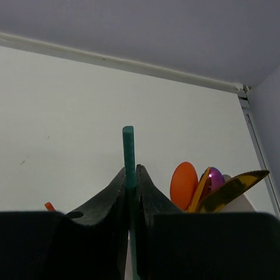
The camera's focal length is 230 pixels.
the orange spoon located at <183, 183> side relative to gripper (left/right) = right
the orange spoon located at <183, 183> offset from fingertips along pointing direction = 12 millimetres
